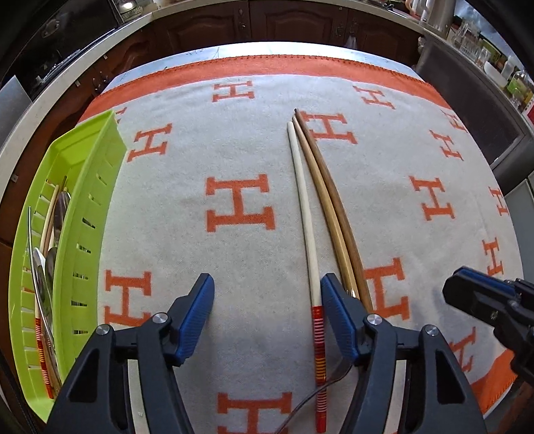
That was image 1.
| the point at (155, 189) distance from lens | 15.2 cm |
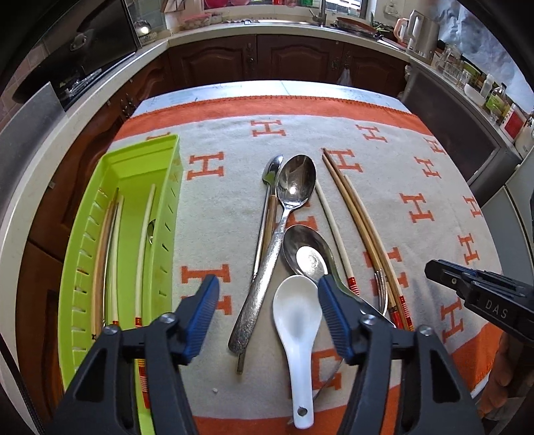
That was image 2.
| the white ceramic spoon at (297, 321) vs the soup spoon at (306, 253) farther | The soup spoon |
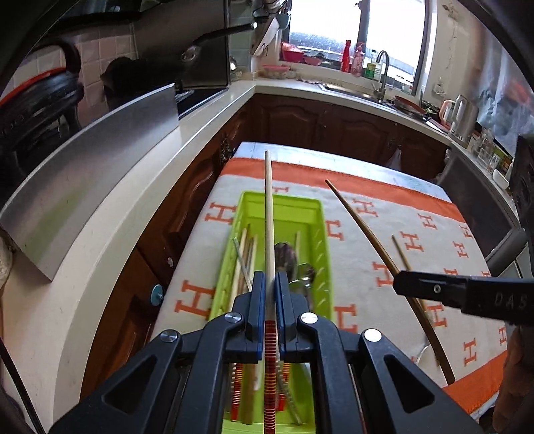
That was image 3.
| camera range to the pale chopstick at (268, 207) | 17.0 cm |
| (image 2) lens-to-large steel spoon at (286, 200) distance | 20.5 cm |
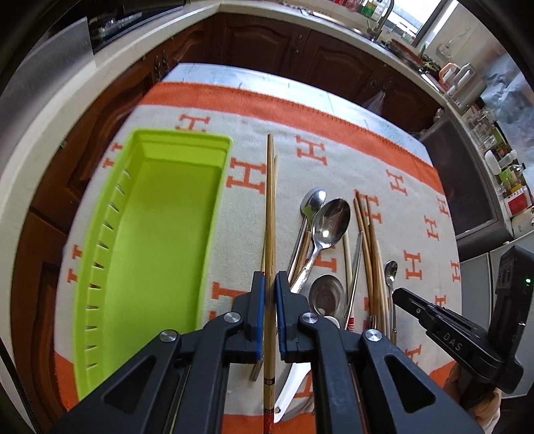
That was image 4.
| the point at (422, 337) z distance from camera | 21.4 cm |
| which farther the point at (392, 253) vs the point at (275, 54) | The point at (275, 54) |
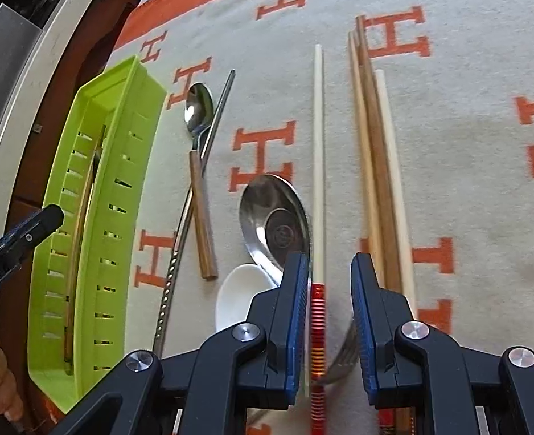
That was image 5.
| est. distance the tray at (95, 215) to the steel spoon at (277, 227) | 14.1 cm |
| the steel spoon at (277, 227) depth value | 19.2 cm |
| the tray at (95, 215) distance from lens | 23.8 cm |
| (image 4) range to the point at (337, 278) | 21.3 cm |
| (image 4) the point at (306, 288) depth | 20.7 cm |
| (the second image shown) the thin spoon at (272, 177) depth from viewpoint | 22.2 cm |
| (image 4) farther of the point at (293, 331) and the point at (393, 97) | The point at (393, 97) |
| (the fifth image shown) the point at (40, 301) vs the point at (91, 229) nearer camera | The point at (91, 229) |
